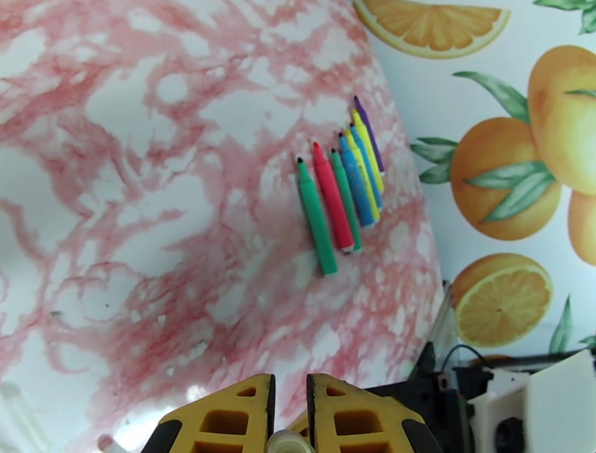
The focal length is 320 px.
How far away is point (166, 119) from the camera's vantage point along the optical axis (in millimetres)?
209

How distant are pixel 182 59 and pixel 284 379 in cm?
29.0

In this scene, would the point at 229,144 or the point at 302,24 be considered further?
the point at 302,24

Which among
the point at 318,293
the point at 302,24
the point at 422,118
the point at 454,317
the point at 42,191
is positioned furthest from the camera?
the point at 454,317

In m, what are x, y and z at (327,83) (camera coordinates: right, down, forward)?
(0.048, -0.192, 0.380)

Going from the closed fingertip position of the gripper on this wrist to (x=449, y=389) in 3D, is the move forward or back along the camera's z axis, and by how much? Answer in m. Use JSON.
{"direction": "forward", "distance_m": 0.034}

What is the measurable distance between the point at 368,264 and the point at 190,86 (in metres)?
0.29

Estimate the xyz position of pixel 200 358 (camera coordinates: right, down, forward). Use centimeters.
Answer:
(-6.5, 9.2, 20.6)

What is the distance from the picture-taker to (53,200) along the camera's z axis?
0.14 meters

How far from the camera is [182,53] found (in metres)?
0.22

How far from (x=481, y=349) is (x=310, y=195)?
73.1 centimetres

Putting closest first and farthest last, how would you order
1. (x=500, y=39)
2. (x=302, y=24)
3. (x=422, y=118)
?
(x=302, y=24) → (x=500, y=39) → (x=422, y=118)

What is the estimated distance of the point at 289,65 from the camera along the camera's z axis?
325 mm

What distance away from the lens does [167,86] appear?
0.21m

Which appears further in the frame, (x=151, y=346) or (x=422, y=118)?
(x=422, y=118)

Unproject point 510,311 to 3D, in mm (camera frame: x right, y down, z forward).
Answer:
(545, 199, 615)

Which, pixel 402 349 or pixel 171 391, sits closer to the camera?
pixel 171 391

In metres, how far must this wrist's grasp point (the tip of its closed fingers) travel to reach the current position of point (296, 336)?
0.20

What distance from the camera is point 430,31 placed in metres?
0.50

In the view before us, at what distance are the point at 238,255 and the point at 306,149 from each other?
5.70 inches

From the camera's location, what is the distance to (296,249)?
0.969ft

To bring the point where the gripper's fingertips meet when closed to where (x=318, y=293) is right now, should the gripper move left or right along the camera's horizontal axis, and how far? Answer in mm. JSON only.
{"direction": "right", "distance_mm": 25}

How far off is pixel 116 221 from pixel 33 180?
0.209ft

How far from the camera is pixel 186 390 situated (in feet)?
0.63

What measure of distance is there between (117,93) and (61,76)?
4.7cm

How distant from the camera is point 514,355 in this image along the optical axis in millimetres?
636

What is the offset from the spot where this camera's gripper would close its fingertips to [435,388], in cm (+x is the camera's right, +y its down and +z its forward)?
(7.1, 3.2, 4.3)
